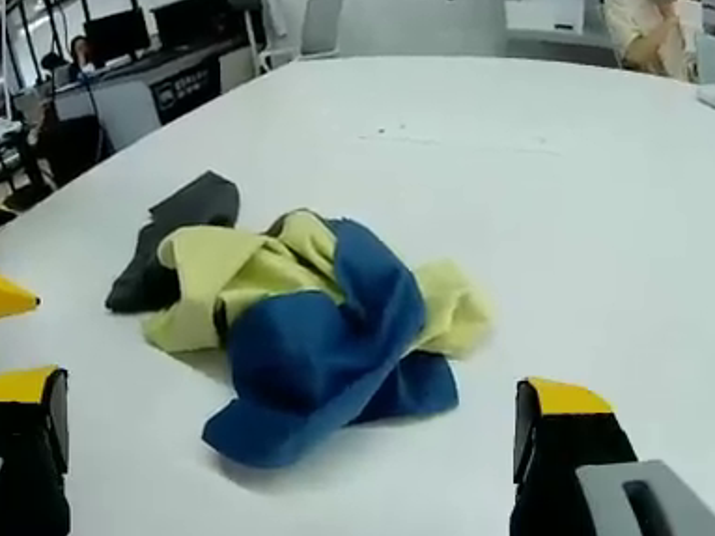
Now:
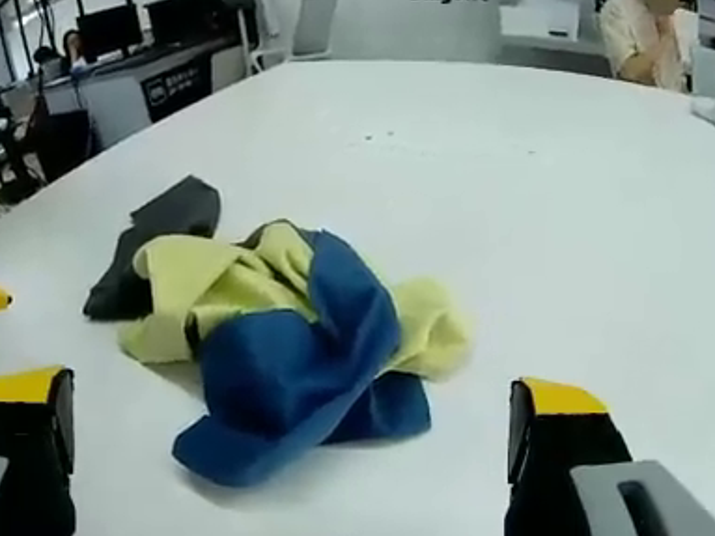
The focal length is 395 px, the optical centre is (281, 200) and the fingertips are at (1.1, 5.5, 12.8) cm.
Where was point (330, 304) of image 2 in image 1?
[356, 286]
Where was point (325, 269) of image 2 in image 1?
[350, 253]
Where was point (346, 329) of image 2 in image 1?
[372, 309]
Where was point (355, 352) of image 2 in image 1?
[382, 330]
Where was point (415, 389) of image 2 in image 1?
[441, 367]
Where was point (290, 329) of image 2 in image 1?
[318, 310]
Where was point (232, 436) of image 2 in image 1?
[263, 414]
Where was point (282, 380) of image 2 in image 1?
[313, 358]
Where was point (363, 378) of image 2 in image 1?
[390, 356]
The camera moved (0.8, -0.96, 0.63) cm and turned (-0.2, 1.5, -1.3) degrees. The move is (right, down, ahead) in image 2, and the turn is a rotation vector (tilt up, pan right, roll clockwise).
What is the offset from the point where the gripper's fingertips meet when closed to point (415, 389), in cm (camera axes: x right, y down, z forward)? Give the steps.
Same point in image 1: (441, 367)
Lens distortion: too large to triangulate
Depth: about 19.9 cm
Right of the camera: about 7.7 cm
Down from the camera: about 10.9 cm
Offset = (right, down, depth) - fingertips = (7.7, 10.9, 19.9) - (1.1, 5.5, 12.8) = (6.6, 5.4, 7.1) cm
Is that point where the fingertips would close? no
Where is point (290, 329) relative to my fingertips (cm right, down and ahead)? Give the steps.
Same point in image 1: (318, 310)
Lens distortion: too large to triangulate
Depth: about 20.4 cm
Right of the camera: about 0.5 cm
Down from the camera: about 6.9 cm
Offset = (right, down, depth) - fingertips = (0.5, 6.9, 20.4) - (1.1, 5.5, 12.8) = (-0.6, 1.4, 7.6) cm
Is that point where the fingertips would close? no
